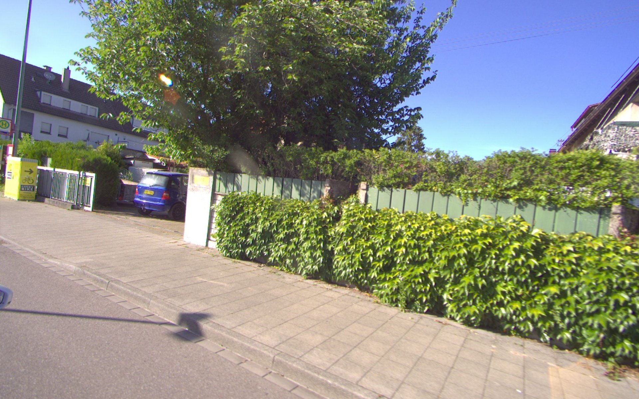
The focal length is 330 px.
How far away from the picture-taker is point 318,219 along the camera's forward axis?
18.2 ft

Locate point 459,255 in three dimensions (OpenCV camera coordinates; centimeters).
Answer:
(184, 60, 436)

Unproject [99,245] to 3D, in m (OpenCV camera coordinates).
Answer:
(-4.58, 0.74, 6.77)

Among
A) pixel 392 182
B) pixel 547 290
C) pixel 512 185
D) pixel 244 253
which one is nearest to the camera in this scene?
pixel 547 290

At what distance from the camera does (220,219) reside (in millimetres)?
6759

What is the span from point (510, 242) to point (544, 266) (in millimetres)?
442

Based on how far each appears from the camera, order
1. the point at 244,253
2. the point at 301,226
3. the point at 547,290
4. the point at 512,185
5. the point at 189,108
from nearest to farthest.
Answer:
the point at 547,290, the point at 512,185, the point at 301,226, the point at 244,253, the point at 189,108

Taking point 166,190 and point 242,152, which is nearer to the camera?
point 242,152

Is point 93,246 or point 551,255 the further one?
point 93,246

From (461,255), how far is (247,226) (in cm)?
399

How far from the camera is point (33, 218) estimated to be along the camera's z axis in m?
9.14

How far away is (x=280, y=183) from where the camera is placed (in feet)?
20.8

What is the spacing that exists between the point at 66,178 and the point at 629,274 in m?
14.9

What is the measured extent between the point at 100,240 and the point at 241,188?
11.4 feet

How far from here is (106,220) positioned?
31.7 ft

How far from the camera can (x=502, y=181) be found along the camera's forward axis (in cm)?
444

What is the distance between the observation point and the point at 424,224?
15.4 ft

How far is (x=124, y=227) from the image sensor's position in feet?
29.3

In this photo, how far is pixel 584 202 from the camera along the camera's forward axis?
12.9 ft

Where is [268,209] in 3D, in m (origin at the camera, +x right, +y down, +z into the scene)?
(-1.01, 0.02, 6.27)

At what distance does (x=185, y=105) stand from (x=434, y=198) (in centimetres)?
607

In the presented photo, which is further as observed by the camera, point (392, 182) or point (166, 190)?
point (166, 190)

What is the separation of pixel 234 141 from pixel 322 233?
3569 millimetres
